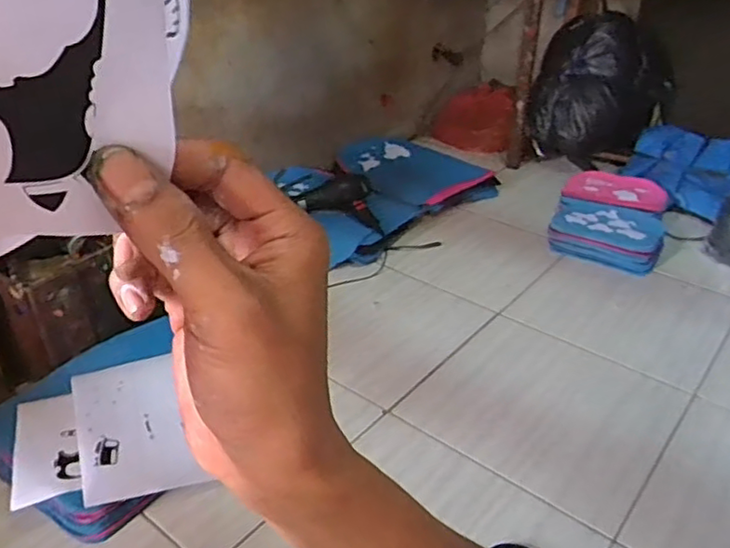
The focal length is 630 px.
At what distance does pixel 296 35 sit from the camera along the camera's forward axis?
1.857m

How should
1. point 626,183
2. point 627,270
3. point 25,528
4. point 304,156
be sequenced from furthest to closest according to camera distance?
1. point 304,156
2. point 626,183
3. point 627,270
4. point 25,528

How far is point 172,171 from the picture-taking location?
0.707 ft

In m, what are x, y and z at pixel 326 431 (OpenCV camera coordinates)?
(-0.014, 0.059, 0.237)

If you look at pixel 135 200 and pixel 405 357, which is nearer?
pixel 135 200

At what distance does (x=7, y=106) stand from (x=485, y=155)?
2.041 metres

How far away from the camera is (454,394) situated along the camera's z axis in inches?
43.12

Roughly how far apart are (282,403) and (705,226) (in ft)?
5.384

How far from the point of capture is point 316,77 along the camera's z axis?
199.9 centimetres

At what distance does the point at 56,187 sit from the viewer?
19.1 cm

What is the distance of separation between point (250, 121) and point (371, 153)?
392 millimetres

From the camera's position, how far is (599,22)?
187.1 cm

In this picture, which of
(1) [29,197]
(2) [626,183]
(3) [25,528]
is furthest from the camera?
(2) [626,183]

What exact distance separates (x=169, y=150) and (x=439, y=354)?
1.034 m

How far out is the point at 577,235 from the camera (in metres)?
1.489

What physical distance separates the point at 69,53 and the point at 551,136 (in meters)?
1.985

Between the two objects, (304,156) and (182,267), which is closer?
(182,267)

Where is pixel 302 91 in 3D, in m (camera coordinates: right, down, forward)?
(-0.196, -0.568, 1.971)

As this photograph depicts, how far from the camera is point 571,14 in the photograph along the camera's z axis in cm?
223.5

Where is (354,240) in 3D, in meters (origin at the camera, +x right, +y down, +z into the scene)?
(-0.028, -0.084, 1.618)

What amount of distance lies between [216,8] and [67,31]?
1554 millimetres

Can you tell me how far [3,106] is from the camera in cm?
16.9

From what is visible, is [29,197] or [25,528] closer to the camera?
[29,197]
